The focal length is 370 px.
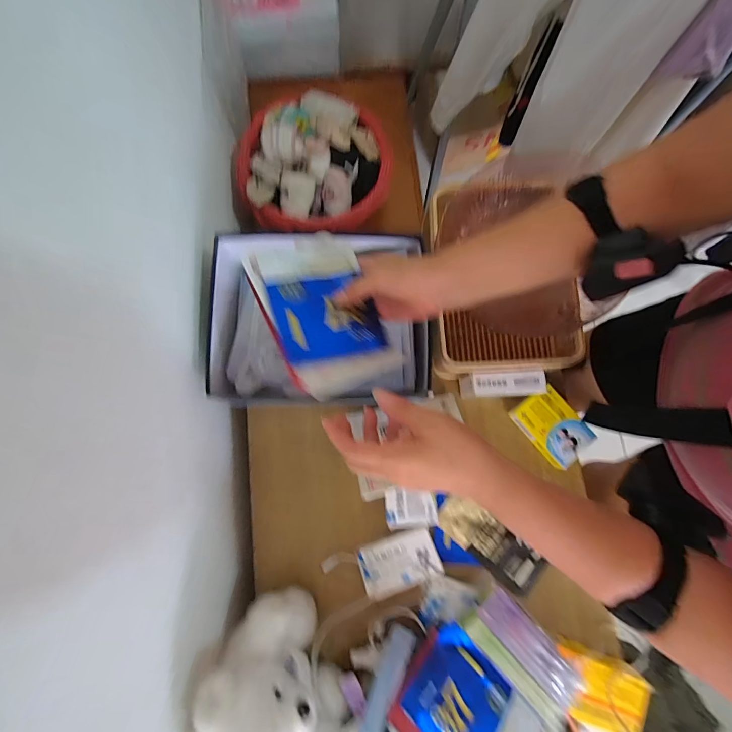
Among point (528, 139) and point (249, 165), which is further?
point (249, 165)

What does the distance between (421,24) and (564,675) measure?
180.4 centimetres

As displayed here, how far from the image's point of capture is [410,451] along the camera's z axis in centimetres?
30.0

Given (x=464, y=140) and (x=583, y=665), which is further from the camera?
(x=464, y=140)

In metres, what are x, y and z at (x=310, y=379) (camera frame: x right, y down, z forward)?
(-0.055, 0.013, 0.365)

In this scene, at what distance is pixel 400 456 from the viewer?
30.2 cm

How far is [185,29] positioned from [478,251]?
80.0cm

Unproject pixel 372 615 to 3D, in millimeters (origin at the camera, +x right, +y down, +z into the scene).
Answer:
(9, 349, 517)

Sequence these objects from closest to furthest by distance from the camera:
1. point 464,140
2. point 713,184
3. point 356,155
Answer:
point 713,184, point 356,155, point 464,140

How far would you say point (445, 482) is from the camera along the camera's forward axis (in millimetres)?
299

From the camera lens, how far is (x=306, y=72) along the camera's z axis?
32.86 inches

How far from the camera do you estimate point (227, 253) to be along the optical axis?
51.5cm

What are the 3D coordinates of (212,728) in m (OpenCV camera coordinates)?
(-0.137, 0.324, 0.330)

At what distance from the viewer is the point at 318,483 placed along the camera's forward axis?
0.58m

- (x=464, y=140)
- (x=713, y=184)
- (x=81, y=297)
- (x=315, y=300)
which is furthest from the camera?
(x=464, y=140)

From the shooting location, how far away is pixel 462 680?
1.471 feet

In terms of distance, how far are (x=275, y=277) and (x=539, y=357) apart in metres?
0.36

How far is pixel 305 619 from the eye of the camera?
1.537 ft

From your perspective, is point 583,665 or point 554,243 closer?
point 554,243

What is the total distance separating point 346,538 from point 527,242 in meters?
0.46

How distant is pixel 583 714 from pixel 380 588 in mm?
294

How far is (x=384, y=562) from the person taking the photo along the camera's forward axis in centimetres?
51.4

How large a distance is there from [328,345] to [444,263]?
0.14 m
